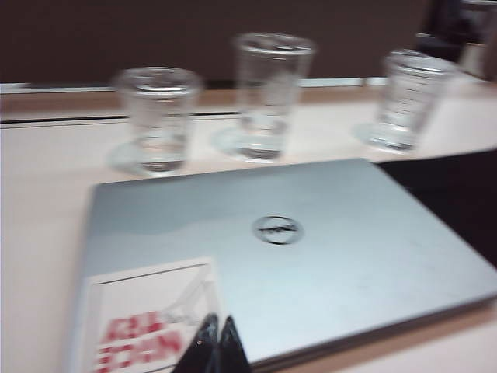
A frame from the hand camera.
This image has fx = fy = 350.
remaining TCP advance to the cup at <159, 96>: 29.6 cm.
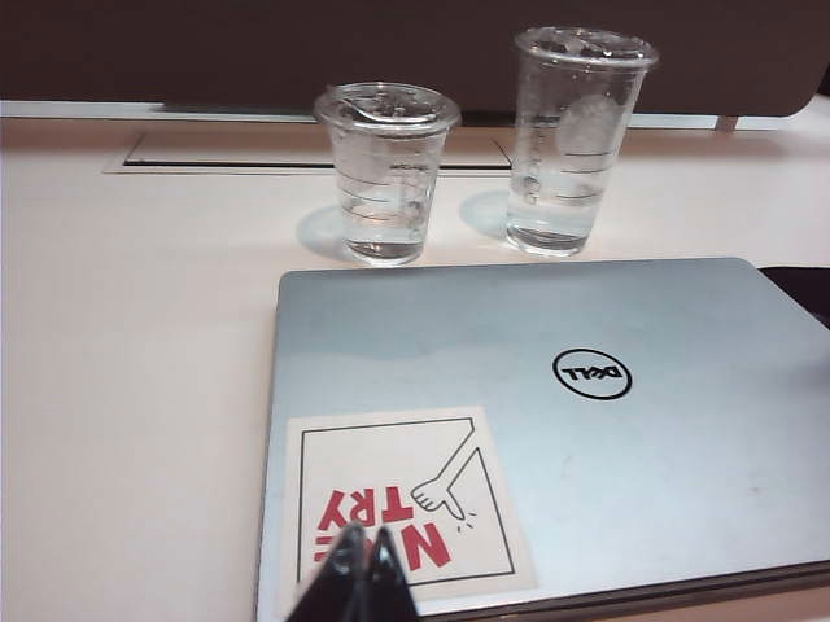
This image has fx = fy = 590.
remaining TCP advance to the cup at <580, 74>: 33.7 cm.
